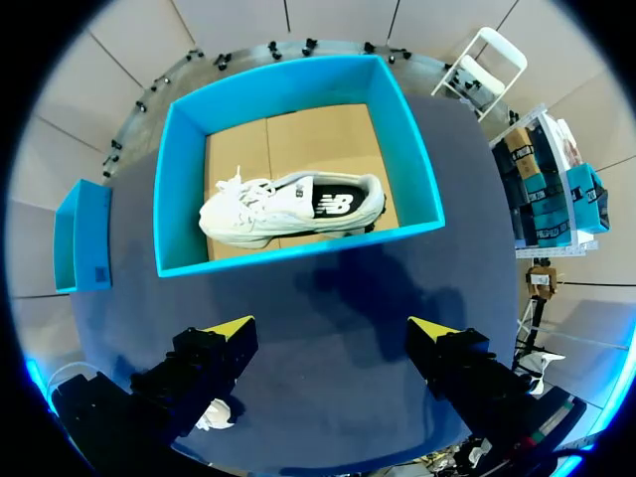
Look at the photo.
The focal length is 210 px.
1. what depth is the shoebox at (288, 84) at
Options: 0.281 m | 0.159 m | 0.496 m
0.281 m
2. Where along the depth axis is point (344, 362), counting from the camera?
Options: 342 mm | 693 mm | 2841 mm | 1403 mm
342 mm
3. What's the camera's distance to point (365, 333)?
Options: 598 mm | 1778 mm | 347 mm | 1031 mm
347 mm
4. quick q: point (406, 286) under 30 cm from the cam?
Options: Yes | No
No
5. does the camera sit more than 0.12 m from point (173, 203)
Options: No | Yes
Yes
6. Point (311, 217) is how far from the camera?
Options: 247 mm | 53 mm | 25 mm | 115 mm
247 mm
